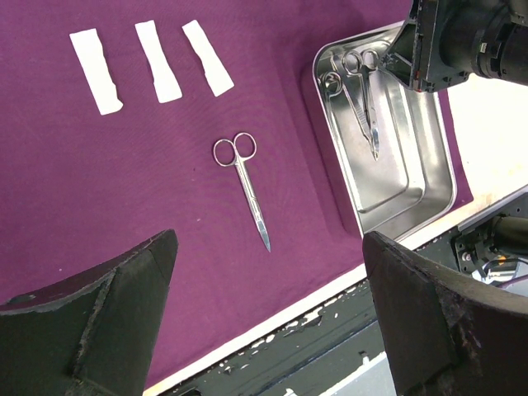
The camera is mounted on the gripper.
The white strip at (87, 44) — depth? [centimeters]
The depth is 28.4 centimeters.
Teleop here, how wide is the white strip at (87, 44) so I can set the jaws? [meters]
Just about 0.021 meters.
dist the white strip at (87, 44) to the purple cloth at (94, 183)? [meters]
Somewhere around 0.124 meters.
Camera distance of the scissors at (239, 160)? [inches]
Looks like 13.8 inches.
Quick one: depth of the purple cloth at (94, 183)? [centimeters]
About 30.0 centimeters from the camera.
